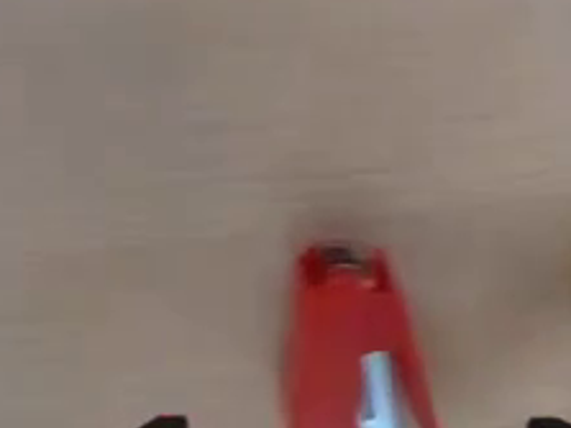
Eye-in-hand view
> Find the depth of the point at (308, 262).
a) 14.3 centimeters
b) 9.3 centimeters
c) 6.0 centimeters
a) 14.3 centimeters
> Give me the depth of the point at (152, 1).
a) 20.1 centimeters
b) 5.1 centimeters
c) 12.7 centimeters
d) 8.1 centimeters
c) 12.7 centimeters
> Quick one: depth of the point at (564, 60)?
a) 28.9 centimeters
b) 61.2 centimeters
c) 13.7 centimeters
c) 13.7 centimeters
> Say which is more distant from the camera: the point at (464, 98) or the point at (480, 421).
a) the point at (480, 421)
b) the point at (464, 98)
a) the point at (480, 421)
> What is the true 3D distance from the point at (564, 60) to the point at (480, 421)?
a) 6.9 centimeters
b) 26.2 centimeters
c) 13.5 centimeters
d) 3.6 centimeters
a) 6.9 centimeters
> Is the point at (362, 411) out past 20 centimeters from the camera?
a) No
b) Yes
a) No
